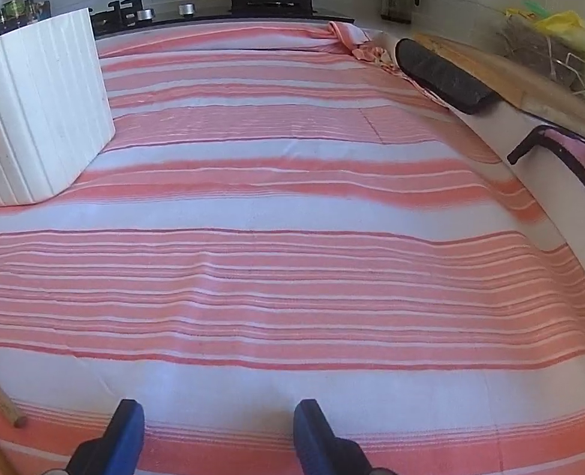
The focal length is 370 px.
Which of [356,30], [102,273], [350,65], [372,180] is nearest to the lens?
[102,273]

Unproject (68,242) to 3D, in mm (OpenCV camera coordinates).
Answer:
(-126, -1, 183)

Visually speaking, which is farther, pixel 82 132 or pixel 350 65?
pixel 350 65

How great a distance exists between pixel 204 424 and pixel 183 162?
0.188 m

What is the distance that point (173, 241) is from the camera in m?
0.187

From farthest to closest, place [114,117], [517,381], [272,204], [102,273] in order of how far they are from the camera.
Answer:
[114,117] > [272,204] > [102,273] > [517,381]

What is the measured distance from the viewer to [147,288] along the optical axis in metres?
0.161

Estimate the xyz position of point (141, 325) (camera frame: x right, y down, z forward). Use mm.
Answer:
(-64, 36, 143)

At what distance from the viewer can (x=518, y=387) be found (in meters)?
0.130

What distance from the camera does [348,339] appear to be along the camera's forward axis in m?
0.145

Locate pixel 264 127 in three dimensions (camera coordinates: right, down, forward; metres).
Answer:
(-0.020, -0.093, 0.299)

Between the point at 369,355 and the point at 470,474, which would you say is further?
the point at 369,355

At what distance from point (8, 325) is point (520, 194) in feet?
1.133

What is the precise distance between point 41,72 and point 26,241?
0.115 meters

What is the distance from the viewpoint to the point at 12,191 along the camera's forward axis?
206 millimetres

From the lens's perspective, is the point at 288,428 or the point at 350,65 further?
the point at 350,65

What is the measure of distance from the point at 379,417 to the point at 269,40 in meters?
0.598

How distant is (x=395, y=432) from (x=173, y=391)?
0.274 ft

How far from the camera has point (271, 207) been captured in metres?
0.213

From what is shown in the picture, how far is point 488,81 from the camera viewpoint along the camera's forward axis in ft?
0.950

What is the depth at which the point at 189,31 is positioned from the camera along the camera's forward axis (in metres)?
0.553

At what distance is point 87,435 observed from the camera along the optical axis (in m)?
0.102

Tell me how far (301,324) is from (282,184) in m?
0.107
